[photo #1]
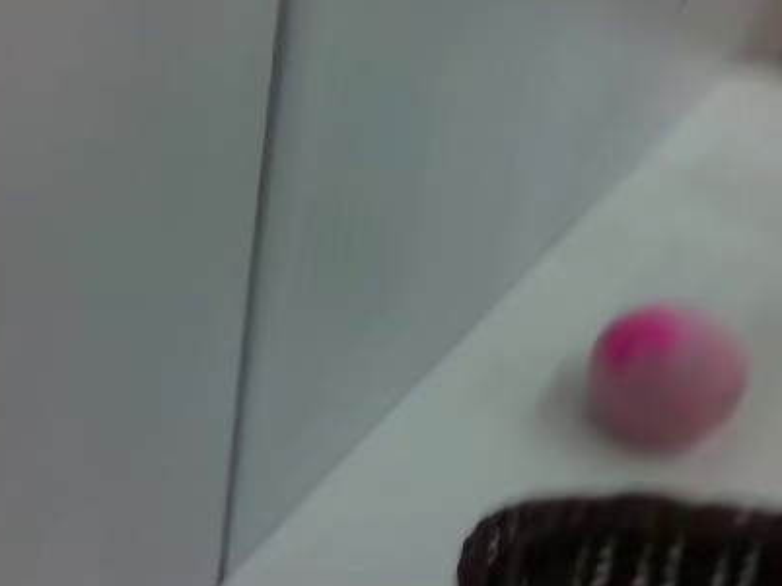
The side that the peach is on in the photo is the right.
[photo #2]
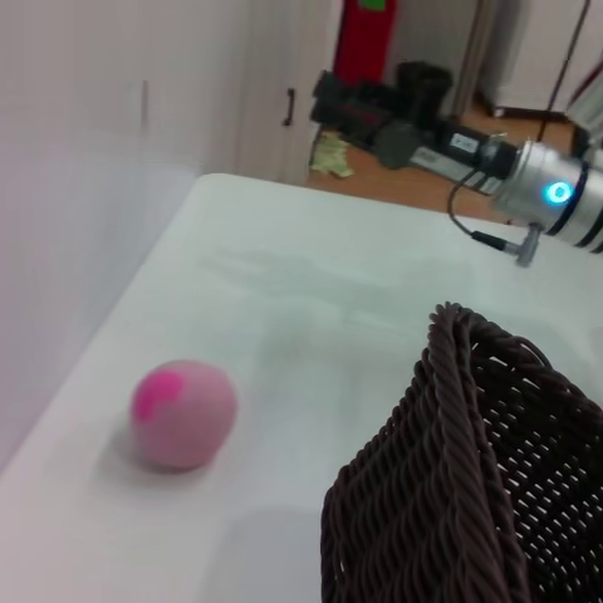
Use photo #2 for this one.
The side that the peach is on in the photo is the left.
